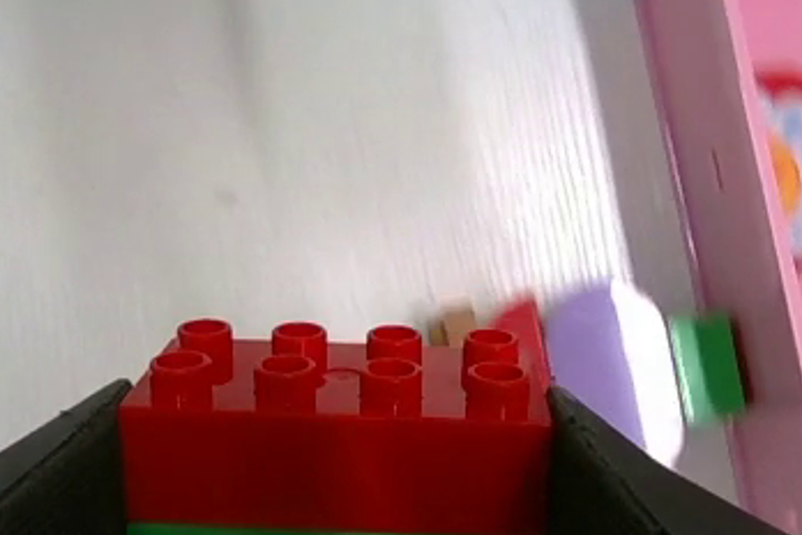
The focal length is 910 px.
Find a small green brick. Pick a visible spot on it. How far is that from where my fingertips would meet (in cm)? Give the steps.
Where the fingertips would meet: pixel (337, 407), depth: about 14.9 cm
Small green brick: pixel (706, 360), depth: about 27.8 cm
Ahead = object depth - fingertip depth = 27.8 - 14.9 = 12.9 cm
Right of the fingertips: about 10.8 cm
Down from the fingertips: about 0.0 cm
Total distance = sqrt(ahead^2 + right^2 + down^2) = sqrt(12.9^2 + 10.8^2 + 0.0^2) = 16.8 cm
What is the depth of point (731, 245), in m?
0.27
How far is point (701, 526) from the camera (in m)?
0.09
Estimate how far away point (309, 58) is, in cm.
32.1
